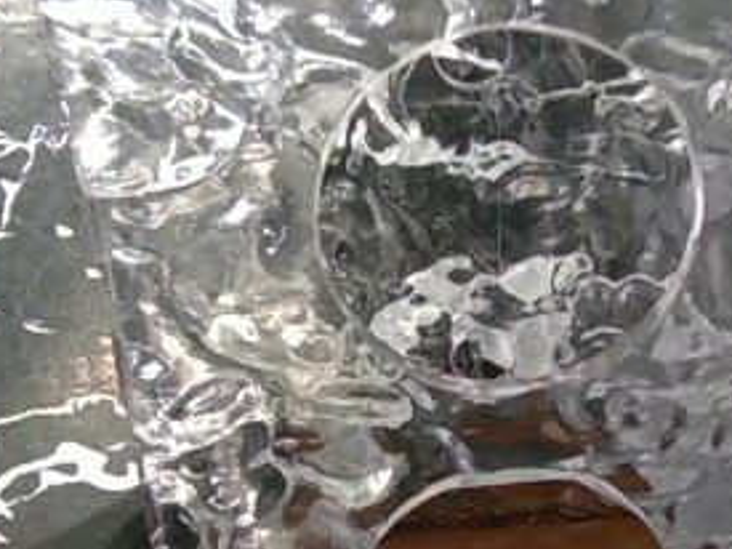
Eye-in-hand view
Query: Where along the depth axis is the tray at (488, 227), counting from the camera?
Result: Around 9.0 cm.
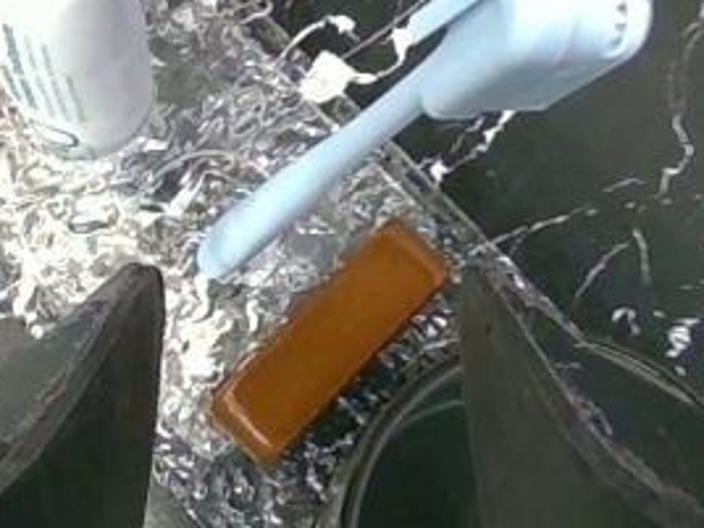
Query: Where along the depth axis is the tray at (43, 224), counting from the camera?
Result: Around 25.2 cm.
